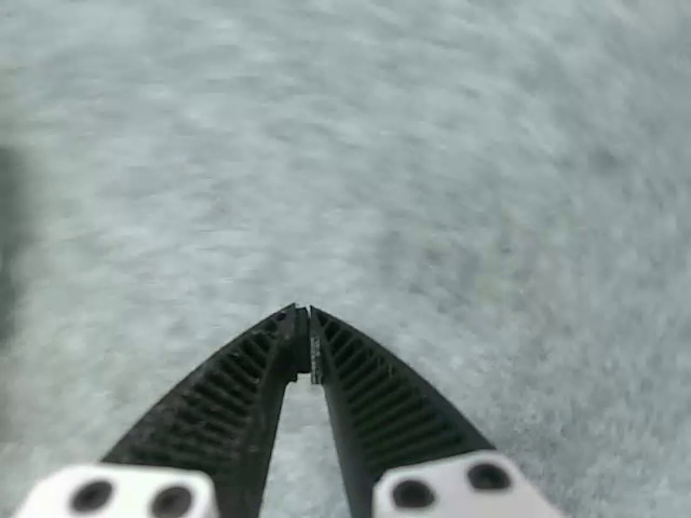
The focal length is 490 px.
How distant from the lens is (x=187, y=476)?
0.247ft

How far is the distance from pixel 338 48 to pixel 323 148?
0.028m

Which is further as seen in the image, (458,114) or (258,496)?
(458,114)

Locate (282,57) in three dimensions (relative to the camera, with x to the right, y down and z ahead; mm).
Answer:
(-16, -55, 140)

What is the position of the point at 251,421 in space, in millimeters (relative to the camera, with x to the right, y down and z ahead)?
(-16, 31, 90)

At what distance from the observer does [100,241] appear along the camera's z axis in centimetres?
15.1

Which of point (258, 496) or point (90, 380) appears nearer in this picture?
point (258, 496)

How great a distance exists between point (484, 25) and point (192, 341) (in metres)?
0.130

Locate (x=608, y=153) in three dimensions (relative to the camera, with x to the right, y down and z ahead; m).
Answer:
(0.081, -0.029, 0.148)

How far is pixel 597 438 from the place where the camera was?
0.560 ft

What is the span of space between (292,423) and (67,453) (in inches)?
3.07

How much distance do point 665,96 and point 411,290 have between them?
0.094m

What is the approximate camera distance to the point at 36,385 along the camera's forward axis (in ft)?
0.534

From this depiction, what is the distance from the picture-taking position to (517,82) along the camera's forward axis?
142 millimetres

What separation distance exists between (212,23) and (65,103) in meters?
0.048

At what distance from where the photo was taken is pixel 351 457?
8.7 centimetres

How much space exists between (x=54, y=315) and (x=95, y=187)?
4.5cm

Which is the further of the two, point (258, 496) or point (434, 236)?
point (434, 236)

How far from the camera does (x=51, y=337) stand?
15.9 cm

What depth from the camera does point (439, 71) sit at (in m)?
0.141

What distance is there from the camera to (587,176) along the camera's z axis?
0.489 feet
